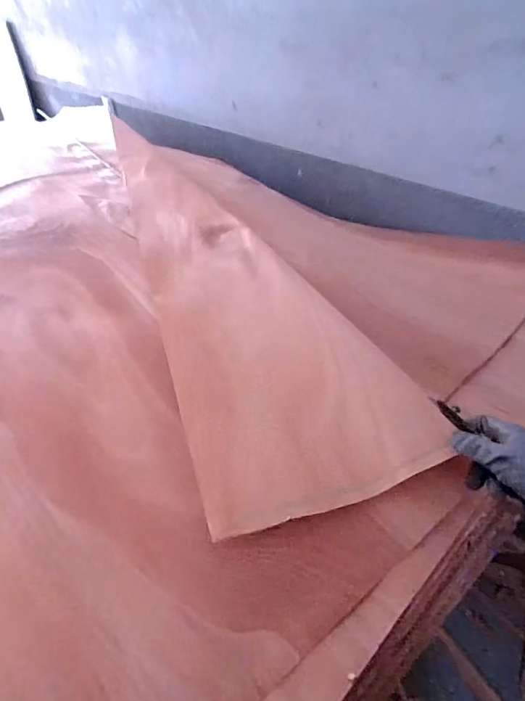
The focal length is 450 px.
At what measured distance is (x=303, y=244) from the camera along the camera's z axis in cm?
101.1

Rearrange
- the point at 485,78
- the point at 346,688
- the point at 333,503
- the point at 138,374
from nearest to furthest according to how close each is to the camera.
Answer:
the point at 346,688 → the point at 333,503 → the point at 138,374 → the point at 485,78

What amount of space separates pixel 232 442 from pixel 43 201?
89.8cm

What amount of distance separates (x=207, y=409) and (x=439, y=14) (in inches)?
34.80

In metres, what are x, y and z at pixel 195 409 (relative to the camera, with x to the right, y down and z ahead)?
(-0.089, 0.079, 0.597)

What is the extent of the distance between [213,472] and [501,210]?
869 millimetres

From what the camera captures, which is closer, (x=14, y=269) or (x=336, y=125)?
(x=14, y=269)

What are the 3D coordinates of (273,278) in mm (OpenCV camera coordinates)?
(20, -131, 812)

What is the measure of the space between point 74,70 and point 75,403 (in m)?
2.184

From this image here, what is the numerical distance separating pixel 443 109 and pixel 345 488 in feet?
2.807

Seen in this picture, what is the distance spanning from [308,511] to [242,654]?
0.489 ft

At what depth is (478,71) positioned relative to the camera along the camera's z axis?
0.877 m

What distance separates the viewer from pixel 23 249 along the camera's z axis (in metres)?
0.947

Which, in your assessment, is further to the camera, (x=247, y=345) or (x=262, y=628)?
(x=247, y=345)

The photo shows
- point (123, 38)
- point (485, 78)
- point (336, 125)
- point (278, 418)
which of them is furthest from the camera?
point (123, 38)

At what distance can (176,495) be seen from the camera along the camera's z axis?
52.9 centimetres

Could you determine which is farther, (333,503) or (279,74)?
(279,74)

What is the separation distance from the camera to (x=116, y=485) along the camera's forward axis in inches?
21.66

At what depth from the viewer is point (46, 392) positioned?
65.7cm

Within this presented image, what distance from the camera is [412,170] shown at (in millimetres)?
1078

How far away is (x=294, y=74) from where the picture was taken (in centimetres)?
116.3

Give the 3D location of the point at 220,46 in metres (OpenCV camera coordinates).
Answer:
(-0.130, -0.931, 1.371)

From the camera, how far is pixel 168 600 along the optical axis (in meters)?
0.465
